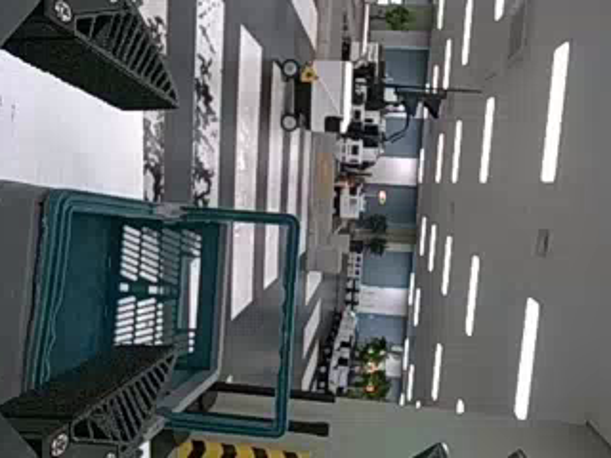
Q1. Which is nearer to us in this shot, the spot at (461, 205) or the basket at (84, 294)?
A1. That would be the basket at (84, 294).

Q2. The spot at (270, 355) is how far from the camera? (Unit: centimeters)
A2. I'd estimate 472.3 centimeters.

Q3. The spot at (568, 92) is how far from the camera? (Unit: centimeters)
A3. I'd say 350.2 centimeters.

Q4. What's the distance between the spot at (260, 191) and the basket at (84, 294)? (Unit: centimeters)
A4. Approximately 337.2 centimeters.

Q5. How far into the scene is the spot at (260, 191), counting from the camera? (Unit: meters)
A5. It's about 3.836 meters away.

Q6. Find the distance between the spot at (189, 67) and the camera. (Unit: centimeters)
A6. Around 231.0 centimeters.

